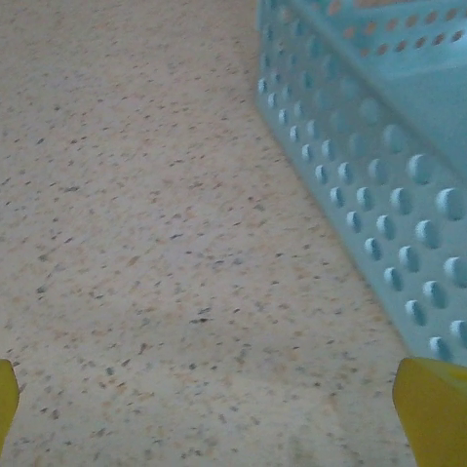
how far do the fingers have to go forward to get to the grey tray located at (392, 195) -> 6.0 centimetres forward.
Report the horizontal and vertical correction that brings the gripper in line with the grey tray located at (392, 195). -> 6.8 centimetres to the right and 2.6 centimetres up to line up with the grey tray located at (392, 195).
